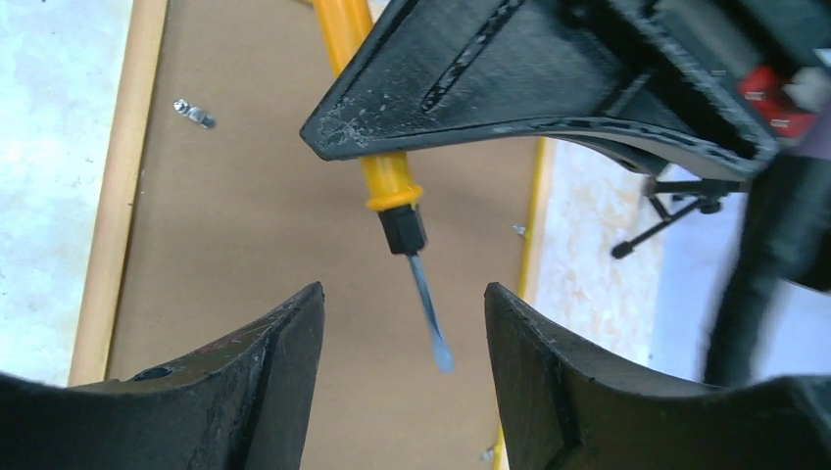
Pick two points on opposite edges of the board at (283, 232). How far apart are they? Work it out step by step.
Actual size ≈ 30.5 cm
Opposite edges: (135, 208), (519, 271)
Apparent size = sqrt((519 - 135)^2 + (271 - 208)^2) = 389 px
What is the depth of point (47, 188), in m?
0.223
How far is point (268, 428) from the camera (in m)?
0.094
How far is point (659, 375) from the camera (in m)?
0.077
